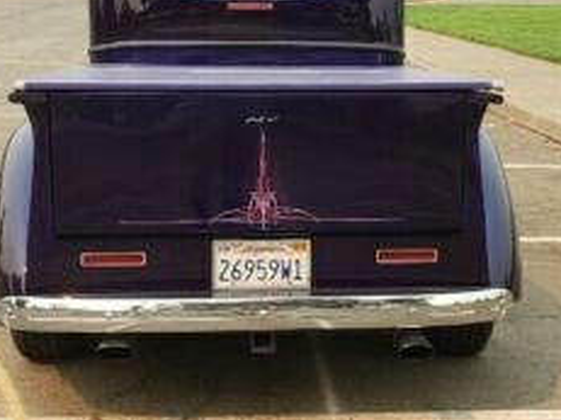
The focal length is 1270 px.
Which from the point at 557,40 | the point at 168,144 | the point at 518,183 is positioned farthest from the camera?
the point at 557,40

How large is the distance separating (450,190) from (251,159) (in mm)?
748

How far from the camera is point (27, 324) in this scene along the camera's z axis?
4476mm

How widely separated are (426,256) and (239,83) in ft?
3.07

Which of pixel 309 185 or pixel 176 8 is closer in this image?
pixel 309 185

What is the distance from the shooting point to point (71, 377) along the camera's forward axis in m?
5.20

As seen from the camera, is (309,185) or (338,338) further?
(338,338)

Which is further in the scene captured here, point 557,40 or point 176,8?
point 557,40

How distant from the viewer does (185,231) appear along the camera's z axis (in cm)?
449

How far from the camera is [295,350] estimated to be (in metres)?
5.59

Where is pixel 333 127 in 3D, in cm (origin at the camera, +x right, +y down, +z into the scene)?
(19, -29, 443)

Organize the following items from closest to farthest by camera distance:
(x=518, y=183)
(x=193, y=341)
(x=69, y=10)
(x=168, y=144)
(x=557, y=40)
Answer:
(x=168, y=144)
(x=193, y=341)
(x=518, y=183)
(x=557, y=40)
(x=69, y=10)

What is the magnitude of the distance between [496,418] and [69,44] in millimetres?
22984

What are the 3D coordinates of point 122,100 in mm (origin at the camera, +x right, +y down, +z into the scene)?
(-534, -370, 4353)

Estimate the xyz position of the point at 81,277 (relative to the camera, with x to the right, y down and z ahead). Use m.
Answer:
(-0.70, 0.24, 4.51)

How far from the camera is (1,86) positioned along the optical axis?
57.7 ft

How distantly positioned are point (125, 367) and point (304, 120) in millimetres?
1529

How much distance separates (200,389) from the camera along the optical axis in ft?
16.5

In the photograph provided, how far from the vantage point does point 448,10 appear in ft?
129

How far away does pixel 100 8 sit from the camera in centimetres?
624

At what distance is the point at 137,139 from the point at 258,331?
81cm

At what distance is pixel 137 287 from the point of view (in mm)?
4490

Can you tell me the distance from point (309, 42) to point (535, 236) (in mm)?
2499
